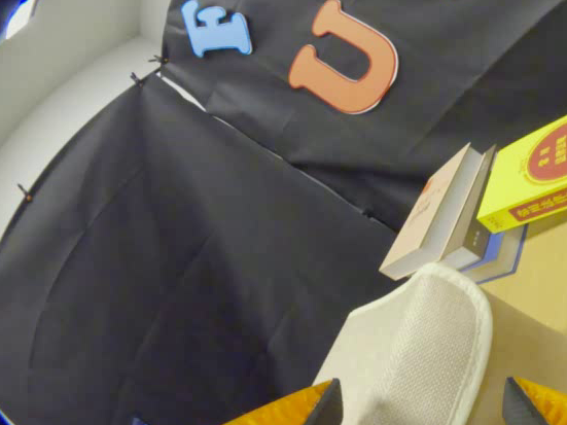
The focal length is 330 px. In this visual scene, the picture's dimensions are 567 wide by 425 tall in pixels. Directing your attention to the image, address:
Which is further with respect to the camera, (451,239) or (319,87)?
(319,87)

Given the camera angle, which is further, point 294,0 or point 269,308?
point 269,308

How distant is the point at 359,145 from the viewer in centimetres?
93.8

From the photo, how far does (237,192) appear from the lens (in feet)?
3.902

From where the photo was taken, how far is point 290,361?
3.169 feet

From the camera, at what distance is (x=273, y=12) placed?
2.859 ft

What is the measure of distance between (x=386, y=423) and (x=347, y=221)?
3.162 feet

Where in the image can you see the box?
[505,374]

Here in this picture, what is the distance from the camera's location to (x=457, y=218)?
44.5 centimetres

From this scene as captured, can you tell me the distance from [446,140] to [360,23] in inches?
16.75

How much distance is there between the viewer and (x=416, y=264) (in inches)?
18.53

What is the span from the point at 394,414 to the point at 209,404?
1042mm

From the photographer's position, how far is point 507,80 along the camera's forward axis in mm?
540

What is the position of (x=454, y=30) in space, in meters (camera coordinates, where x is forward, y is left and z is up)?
(0.552, -0.311, 0.471)

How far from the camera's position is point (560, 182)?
0.268 metres

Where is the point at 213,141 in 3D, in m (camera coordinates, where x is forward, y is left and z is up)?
(1.294, 0.304, 0.315)

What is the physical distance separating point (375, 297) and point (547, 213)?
0.746m

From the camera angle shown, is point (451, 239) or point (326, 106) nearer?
point (451, 239)
